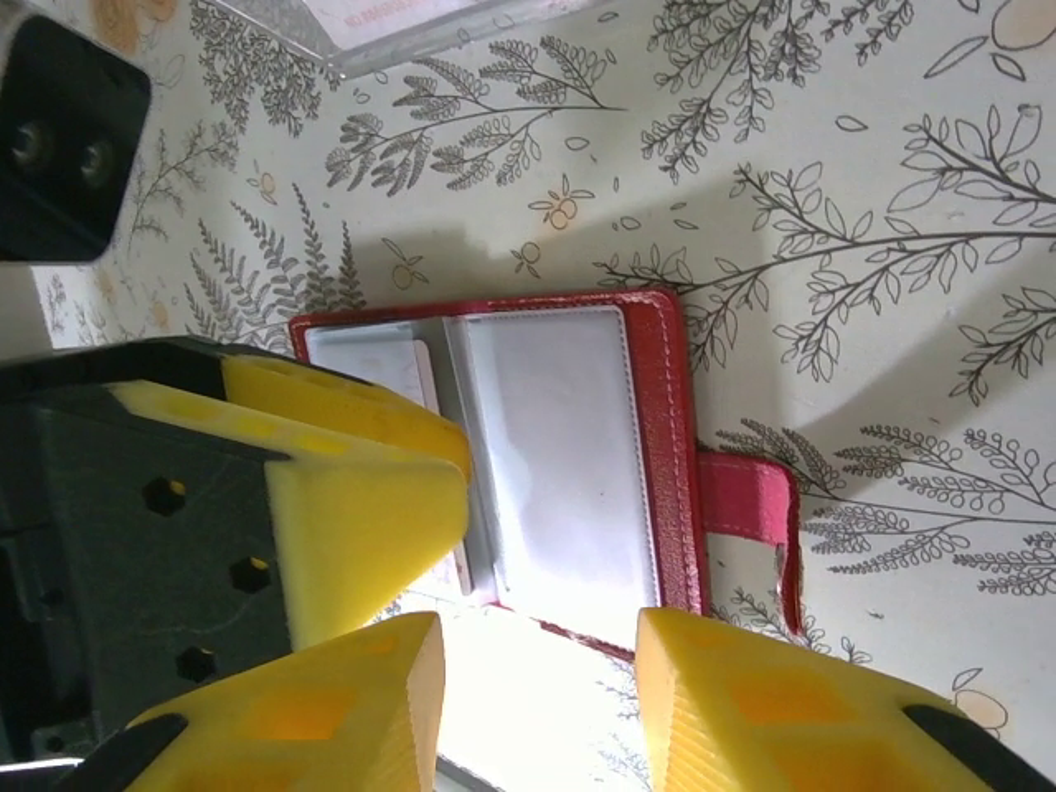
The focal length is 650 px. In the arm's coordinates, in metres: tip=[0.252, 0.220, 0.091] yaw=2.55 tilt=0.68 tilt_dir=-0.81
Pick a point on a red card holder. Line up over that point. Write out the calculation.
Red card holder: pixel (749, 495)
Going straight down, the gripper lands at: (740, 466)
Offset right in the picture ≈ 0.002 m
Offset up in the picture ≈ -0.007 m
Picture right, in the arm's axes = (cos(yaw), sin(yaw)) = (cos(2.55), sin(2.55)) = (-0.830, 0.558)
Picture up, in the arm's axes = (-sin(yaw), cos(yaw)) = (-0.558, -0.830)
Move = offset right * picture right + offset up * picture up = 0.002 * (-0.830, 0.558) + (-0.007) * (-0.558, -0.830) = (0.002, 0.007) m
Goal = tip + move = (0.252, 0.220) + (0.002, 0.007) = (0.254, 0.227) m
Length of the move = sqrt(0.002^2 + 0.007^2) = 0.007 m
Lined up to begin with (within 0.02 m)? 0.007 < 0.02, so yes
